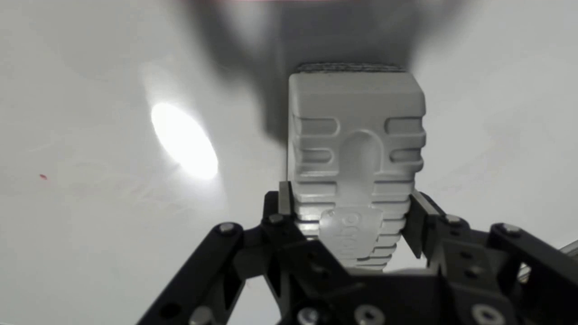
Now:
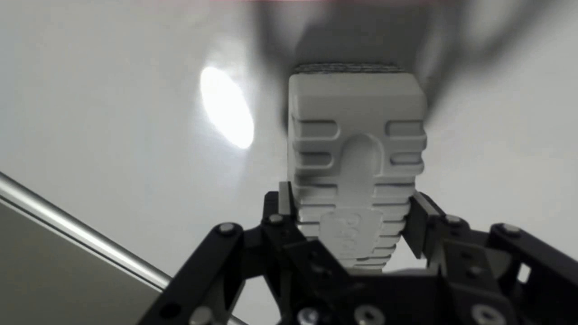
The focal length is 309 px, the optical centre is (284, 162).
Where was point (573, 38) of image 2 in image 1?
hidden
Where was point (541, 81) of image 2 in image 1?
hidden
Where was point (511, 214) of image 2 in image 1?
hidden
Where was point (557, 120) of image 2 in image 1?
[424, 173]
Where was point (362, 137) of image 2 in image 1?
moved
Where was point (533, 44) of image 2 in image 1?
hidden
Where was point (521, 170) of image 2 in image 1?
hidden
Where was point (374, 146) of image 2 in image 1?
moved
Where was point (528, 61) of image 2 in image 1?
hidden
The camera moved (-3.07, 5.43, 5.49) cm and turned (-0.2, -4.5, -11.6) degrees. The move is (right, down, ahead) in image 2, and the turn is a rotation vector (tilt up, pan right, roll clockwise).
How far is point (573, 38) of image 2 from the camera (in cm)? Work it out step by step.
Same point in image 1: hidden, so can't triangulate
Estimated depth ≈ 14.2 cm
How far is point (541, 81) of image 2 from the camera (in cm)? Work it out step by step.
Same point in image 1: hidden, so can't triangulate
Estimated depth ≈ 15.7 cm
